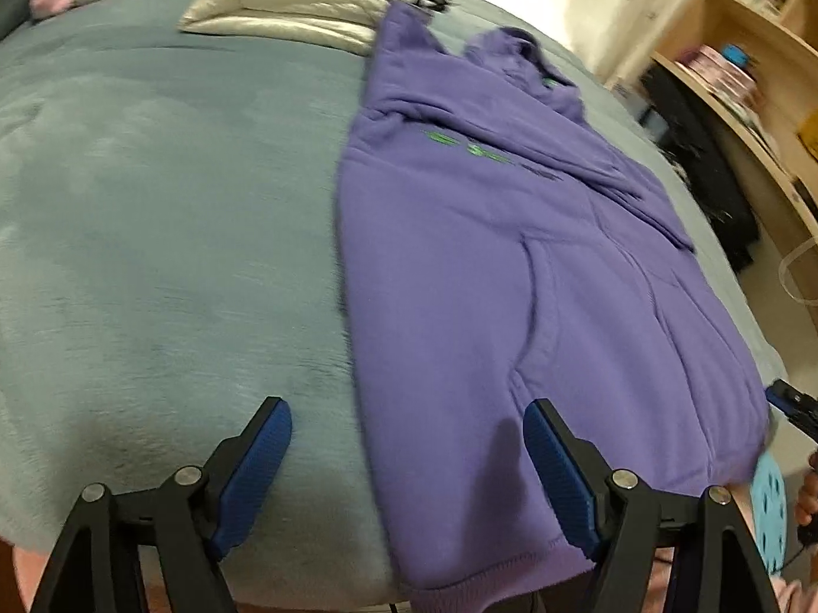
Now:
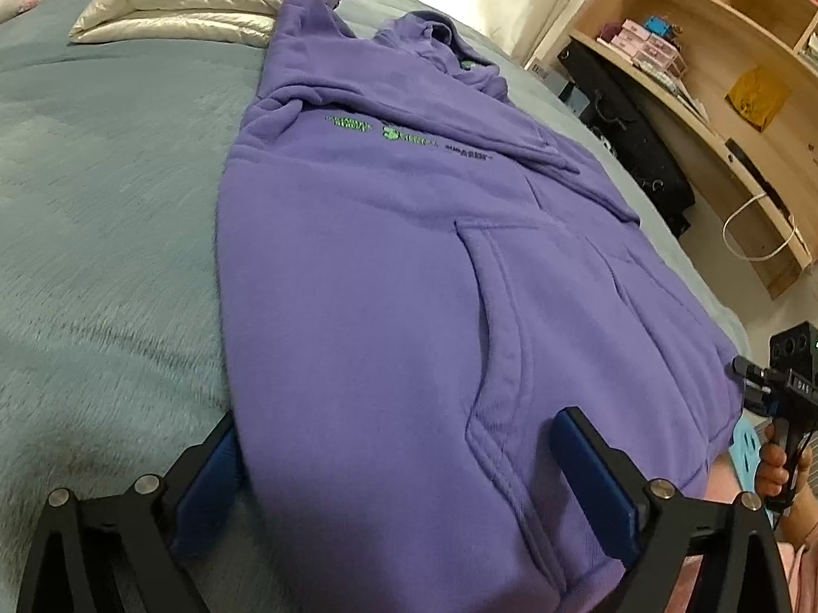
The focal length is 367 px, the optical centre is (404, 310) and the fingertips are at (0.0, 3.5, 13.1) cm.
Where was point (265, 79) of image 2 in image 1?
[370, 91]
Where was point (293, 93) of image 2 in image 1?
[394, 107]
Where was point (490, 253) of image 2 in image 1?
[545, 263]
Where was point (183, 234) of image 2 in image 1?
[303, 220]
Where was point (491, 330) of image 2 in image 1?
[534, 330]
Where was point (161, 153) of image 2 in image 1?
[280, 147]
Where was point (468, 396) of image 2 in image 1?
[507, 383]
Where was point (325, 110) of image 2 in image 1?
[420, 124]
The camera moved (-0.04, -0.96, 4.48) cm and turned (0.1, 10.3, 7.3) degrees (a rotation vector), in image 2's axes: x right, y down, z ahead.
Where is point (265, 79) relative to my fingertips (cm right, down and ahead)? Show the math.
Same point in image 1: (370, 91)
Lens distortion: too large to triangulate
Depth: about 20.7 cm
Right of the camera: about -9.8 cm
Down from the camera: about -16.3 cm
From the fingertips = (right, down, depth) - fingertips = (-9.8, -16.3, 20.7) - (0.0, 3.5, 13.1) = (-9.8, -19.8, 7.6) cm
If I closed now, would that point be between the fingertips? no
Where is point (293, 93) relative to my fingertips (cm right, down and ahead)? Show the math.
Same point in image 1: (394, 107)
Lens distortion: too large to triangulate
Depth: about 20.6 cm
Right of the camera: about -7.5 cm
Down from the camera: about -14.6 cm
From the fingertips = (right, down, depth) - fingertips = (-7.5, -14.6, 20.6) - (0.0, 3.5, 13.1) = (-7.5, -18.1, 7.5) cm
If I closed now, would that point be between the fingertips? no
